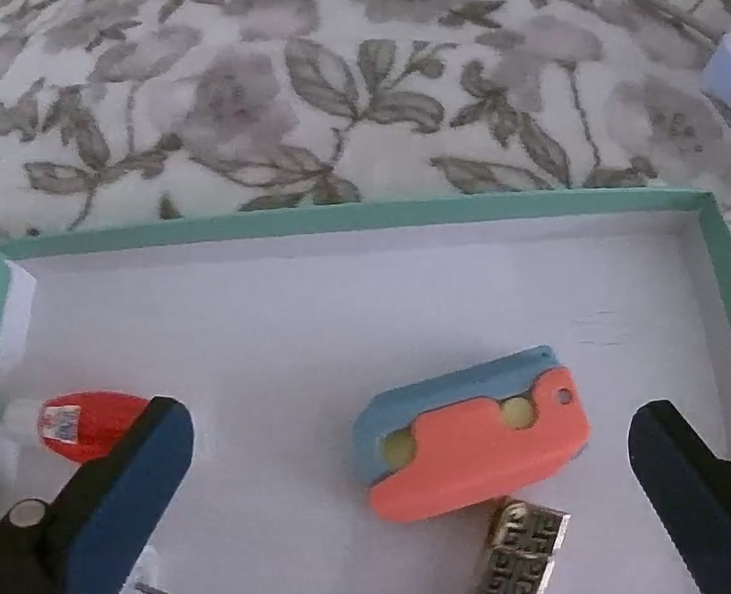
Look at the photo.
For this image, determine the depth of the coral-and-blue case at (474, 445). I need it in centimeters. Roughly is fine. Say it as you would aloud. fifteen centimetres
Is point (580, 241) or the red bottle at (81, 423) the nearer one? the red bottle at (81, 423)
How far is the teal-rimmed white tray at (362, 213) to point (641, 124)? I need it in centimeters. Roughly is fine. Say it as you would aloud. fourteen centimetres
Based on this photo, what's the distance between the red bottle at (81, 423) and the coral-and-blue case at (474, 445)? I need it in centimeters. Roughly is fine. Say it as you would aloud. thirteen centimetres
Less than 6.1 centimetres between the lens and point (189, 436)? no
Which has the larger distance to the camera, the teal-rimmed white tray at (362, 213) or point (641, 124)? point (641, 124)
Kindly provide the distance between point (419, 368) and point (580, 241). I need it in centimeters. Roughly is fine. Say it as you would aloud. eight centimetres
